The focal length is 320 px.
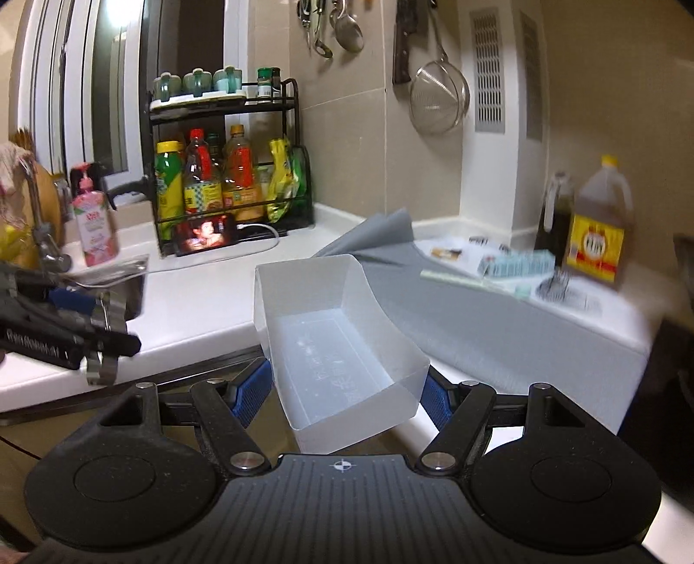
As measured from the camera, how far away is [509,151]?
562 millimetres

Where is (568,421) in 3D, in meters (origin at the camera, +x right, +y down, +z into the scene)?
(0.062, 0.037, 0.069)

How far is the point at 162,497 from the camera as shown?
42 mm

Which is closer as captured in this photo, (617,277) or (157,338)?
(157,338)

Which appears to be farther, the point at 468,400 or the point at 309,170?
the point at 309,170

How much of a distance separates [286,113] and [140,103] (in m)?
0.464

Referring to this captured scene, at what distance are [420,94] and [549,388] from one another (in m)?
0.604

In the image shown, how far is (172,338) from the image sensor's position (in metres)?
0.386

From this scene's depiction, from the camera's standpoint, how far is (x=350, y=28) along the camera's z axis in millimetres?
505

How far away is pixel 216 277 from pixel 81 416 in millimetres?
352

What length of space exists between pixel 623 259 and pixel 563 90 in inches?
15.60

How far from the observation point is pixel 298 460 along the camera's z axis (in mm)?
58

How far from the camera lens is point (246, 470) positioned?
5.5 cm

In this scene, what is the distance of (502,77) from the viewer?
50.5 centimetres

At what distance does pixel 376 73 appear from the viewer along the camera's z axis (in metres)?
0.522

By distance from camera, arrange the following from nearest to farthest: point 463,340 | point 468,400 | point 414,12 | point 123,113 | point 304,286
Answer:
point 468,400 < point 304,286 < point 463,340 < point 414,12 < point 123,113

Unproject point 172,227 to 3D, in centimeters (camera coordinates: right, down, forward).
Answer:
(-40.3, -14.2, 67.4)

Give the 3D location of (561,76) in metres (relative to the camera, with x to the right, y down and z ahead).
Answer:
(0.487, -0.478, 0.492)

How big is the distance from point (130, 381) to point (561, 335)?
0.569 m

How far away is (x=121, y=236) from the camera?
0.762 m

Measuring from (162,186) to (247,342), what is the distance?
477 mm

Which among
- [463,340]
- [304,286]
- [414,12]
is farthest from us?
[414,12]

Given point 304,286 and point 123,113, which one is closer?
point 304,286
